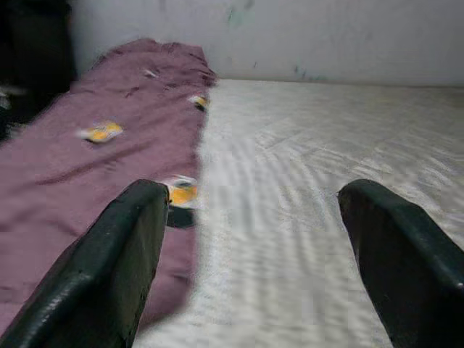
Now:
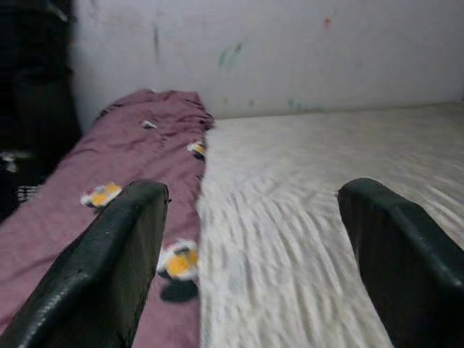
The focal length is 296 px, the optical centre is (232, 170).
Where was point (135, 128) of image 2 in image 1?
[136, 76]
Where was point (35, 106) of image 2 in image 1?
[31, 40]
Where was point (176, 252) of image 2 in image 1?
[177, 184]
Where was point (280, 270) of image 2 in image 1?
[279, 212]
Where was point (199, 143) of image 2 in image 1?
[201, 96]
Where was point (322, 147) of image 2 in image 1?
[324, 112]
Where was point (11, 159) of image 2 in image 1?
[4, 95]
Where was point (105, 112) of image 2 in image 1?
[105, 58]
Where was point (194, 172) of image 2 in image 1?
[195, 121]
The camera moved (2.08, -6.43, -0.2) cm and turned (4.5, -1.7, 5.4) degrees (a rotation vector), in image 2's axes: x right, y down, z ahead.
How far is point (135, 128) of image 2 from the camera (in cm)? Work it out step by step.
Match in image 1: (136, 76)
Lens distortion: small
With the camera's turn undone = (136, 76) rotated by (-4.5, 1.7, -5.4) degrees = (140, 110)
Shift in y = 110 - 128 = -18 px
Pixels from centre = 110 - 170 = -60 px
Depth = (focal length * move down - pixels from centre * move ahead) / shift = (296 * (-6.43) - (-60) * (-0.2)) / (-18) = (-1903.28 - 12) / (-18) = -1915.28 / (-18) = 106.4 cm
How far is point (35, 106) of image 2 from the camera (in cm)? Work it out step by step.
Match in image 1: (31, 40)
Lens distortion: small
With the camera's turn undone = (31, 40) rotated by (-4.5, 1.7, -5.4) degrees = (39, 87)
Shift in y = 87 - 106 = -19 px
Pixels from centre = 87 - 170 = -83 px
Depth = (focal length * move down - pixels from centre * move ahead) / shift = (296 * (-6.43) - (-83) * (-0.2)) / (-19) = (-1903.28 - 16.6) / (-19) = -1919.88 / (-19) = 101.0 cm
